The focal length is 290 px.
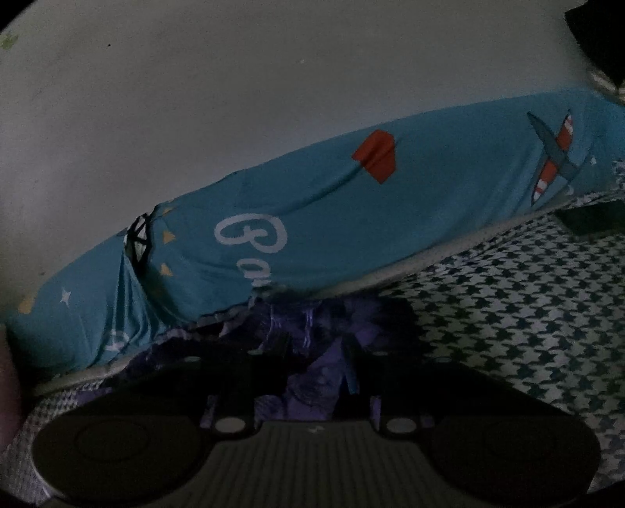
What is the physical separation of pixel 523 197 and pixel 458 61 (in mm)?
234

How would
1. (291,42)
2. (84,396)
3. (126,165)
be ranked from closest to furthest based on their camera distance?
(84,396)
(291,42)
(126,165)

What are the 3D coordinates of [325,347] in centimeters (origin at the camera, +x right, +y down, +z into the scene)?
(1.0, 6.9, 26.3)

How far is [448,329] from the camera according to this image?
250 mm

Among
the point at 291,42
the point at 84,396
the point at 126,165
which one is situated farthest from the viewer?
the point at 126,165

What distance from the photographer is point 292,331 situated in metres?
0.293

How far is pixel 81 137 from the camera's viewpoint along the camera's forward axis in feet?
1.054

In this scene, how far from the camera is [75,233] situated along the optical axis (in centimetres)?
39.3

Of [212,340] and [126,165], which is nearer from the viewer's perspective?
[212,340]

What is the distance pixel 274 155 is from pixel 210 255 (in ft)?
0.544

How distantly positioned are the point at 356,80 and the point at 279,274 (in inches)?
11.37

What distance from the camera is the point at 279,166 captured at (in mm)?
331

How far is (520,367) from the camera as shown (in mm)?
189

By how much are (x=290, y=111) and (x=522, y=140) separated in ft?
1.101

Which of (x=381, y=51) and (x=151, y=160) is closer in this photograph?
(x=381, y=51)

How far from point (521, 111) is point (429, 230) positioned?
24.9 centimetres

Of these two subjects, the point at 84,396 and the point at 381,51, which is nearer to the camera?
the point at 84,396

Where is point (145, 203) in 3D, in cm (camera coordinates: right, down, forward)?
(-26.5, -10.6, 39.3)

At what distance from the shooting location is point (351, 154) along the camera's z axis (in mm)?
319

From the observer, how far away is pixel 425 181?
1.058ft

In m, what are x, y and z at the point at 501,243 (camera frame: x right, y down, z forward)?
(0.229, -0.035, 0.306)

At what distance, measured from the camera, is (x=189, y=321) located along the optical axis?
0.361m

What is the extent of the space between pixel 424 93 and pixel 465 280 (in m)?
0.281
